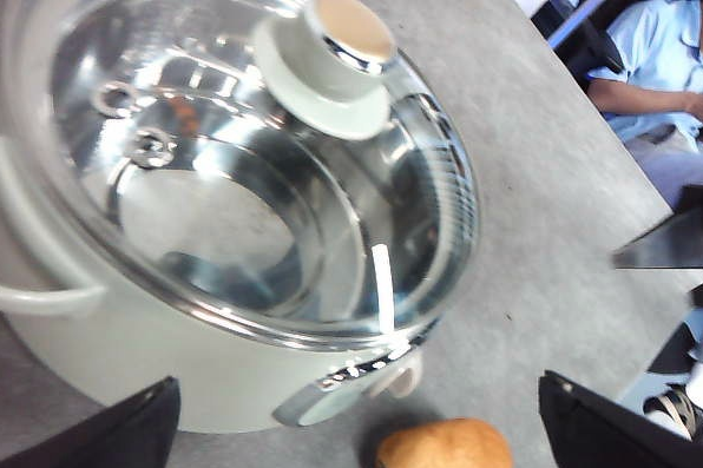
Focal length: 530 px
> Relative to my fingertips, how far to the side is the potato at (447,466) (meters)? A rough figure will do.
right 0.05 m
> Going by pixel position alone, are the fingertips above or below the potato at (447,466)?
above
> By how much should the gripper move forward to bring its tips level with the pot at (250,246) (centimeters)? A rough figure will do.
25 cm
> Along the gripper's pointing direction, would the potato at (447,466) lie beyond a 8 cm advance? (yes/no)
yes
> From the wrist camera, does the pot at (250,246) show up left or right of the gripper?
left
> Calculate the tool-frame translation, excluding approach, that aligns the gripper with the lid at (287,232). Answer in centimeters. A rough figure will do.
left 5 cm, down 3 cm
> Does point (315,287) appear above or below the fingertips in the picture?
above
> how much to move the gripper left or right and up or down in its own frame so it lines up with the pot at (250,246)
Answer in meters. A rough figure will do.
left 0.08 m, down 0.04 m
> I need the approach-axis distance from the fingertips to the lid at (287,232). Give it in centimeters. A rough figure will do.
27 cm
